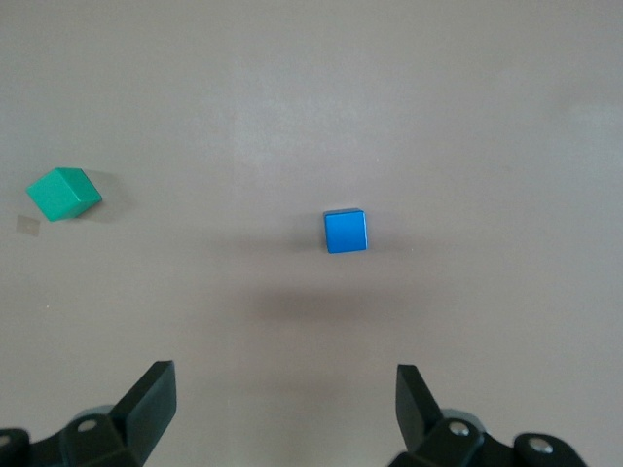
What's the distance between the spot at (263, 62) and the spot at (75, 56)? In centimetres, please. Return JSON.
Answer: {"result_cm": 23.9}
Figure out whether the spot at (75, 56) or the spot at (284, 429) is nearer the camera. Return JSON.
Answer: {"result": "spot at (75, 56)"}
Distance of the spot at (467, 224) from the lens? In centimetres, please. Return JSON.
Answer: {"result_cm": 52.1}
